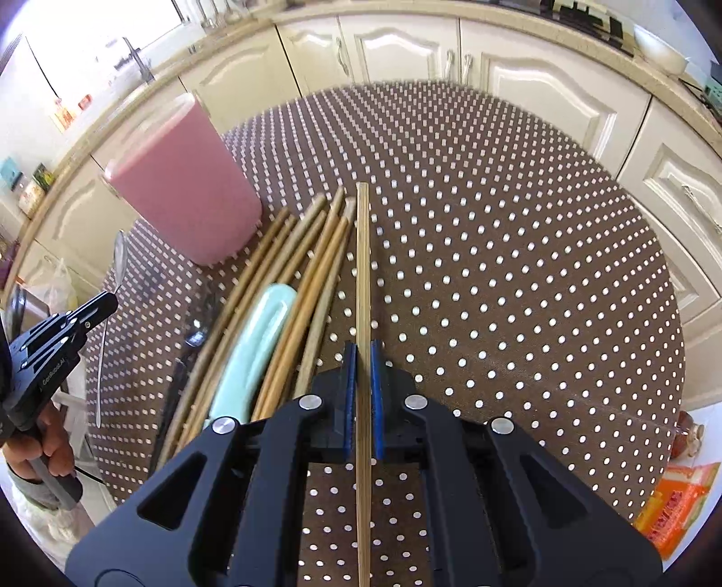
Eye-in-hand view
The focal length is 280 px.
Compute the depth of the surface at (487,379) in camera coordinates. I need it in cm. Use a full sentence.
The surface at (487,379) has a depth from the camera of 11.6 centimeters.
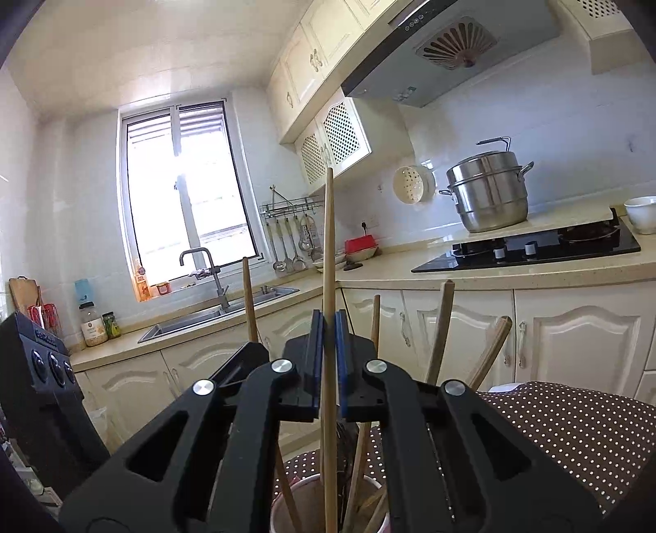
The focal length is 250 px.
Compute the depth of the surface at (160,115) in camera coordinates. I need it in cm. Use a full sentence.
The surface at (160,115) has a depth from the camera of 133.2 centimeters.
